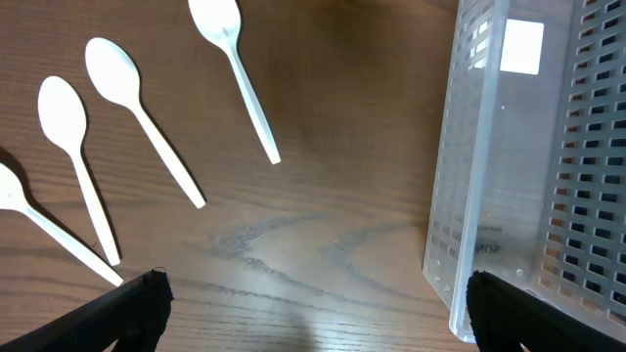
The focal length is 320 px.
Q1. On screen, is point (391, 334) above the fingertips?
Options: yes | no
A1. no

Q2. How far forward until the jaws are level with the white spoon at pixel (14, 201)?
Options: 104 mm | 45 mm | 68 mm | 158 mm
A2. 158 mm

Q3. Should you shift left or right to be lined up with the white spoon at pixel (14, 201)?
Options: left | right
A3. left

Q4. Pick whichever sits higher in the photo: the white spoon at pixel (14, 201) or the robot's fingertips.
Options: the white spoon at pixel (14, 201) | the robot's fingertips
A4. the white spoon at pixel (14, 201)

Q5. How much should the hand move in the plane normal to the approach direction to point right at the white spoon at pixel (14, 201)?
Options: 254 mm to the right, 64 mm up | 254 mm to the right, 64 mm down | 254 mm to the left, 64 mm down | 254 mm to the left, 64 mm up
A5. 254 mm to the left, 64 mm down

